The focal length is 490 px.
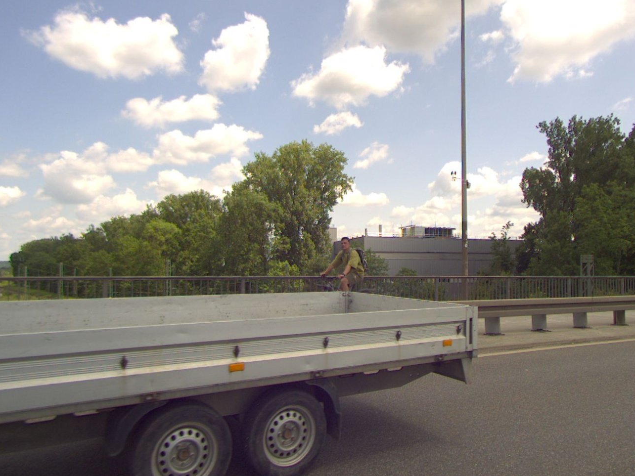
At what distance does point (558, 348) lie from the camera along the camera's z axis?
308 inches

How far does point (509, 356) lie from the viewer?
432 centimetres

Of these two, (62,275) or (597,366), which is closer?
(597,366)

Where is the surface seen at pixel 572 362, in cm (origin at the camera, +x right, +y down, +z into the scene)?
(369, 172, 681)

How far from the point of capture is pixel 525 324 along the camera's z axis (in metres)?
4.23

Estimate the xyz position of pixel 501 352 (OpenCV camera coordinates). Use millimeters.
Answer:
(1682, 1001, 4343)

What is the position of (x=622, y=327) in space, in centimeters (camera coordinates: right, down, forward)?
(638, 180, 986)

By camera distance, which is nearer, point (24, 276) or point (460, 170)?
point (24, 276)

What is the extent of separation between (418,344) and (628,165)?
77.5m

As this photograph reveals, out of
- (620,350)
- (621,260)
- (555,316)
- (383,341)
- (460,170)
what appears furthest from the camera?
(621,260)

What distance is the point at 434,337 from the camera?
3.65 metres

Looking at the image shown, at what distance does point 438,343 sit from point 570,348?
543cm

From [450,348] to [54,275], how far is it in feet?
22.2

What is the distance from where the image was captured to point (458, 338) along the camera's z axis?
12.6 ft

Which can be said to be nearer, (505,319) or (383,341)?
(383,341)

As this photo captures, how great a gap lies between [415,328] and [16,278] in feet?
22.6

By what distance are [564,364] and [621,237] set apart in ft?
163

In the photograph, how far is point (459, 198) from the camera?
12.8 meters

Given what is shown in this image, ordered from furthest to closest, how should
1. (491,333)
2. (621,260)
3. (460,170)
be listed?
(621,260)
(460,170)
(491,333)

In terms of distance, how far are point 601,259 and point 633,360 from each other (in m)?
50.4

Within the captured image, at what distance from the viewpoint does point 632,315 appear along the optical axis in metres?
12.0

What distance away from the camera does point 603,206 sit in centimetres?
6048

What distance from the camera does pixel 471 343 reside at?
3.85m
